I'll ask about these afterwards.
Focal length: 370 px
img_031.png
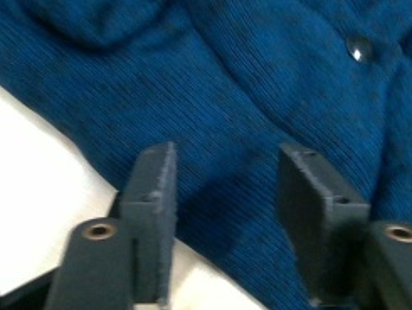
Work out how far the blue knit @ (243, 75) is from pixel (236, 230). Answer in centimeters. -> 5.8 cm
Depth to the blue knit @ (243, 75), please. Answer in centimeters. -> 13.9 cm
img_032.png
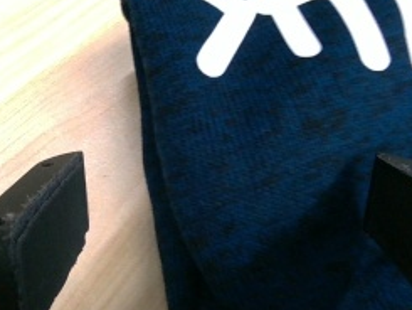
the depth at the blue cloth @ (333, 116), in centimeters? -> 11.1 cm
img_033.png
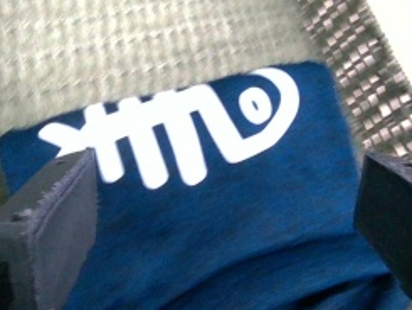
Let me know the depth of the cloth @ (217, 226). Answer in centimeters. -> 21.3 cm
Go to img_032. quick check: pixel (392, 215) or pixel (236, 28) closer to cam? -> pixel (392, 215)
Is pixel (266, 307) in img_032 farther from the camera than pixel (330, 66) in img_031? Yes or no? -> no
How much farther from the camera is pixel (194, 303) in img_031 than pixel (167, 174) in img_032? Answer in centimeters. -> 2.8 cm
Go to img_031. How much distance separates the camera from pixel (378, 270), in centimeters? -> 6.4 cm
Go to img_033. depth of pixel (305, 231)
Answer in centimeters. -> 21.3 cm
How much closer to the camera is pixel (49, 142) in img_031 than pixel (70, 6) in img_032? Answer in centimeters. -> 3.0 cm
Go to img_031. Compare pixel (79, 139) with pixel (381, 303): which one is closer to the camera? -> pixel (381, 303)
